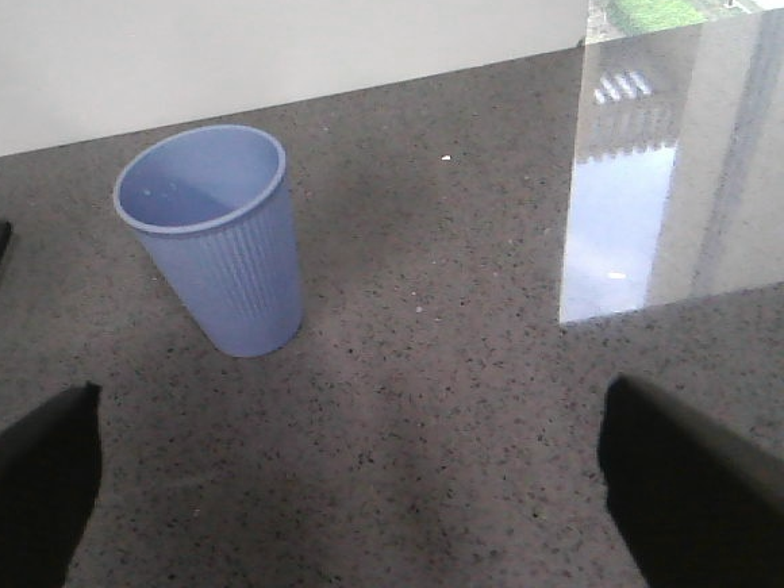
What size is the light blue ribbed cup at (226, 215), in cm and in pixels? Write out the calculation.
Actual span ≈ 11.8 cm
Edge pixels: (170, 138), (301, 319)
Span in pixels = √((301 - 170)² + (319 - 138)²) = 223 px
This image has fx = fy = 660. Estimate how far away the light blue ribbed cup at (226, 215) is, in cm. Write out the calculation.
Depth = focal length · actual span / span in pixels = 660 · 11.8 / 223 = 34.9 cm
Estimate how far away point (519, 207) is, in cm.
42.6
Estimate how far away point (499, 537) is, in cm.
27.7
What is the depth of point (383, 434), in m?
0.318
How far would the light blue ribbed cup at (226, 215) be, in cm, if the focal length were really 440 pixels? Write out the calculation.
Depth = focal length · actual span / span in pixels = 440 · 11.8 / 223 = 23.3 cm
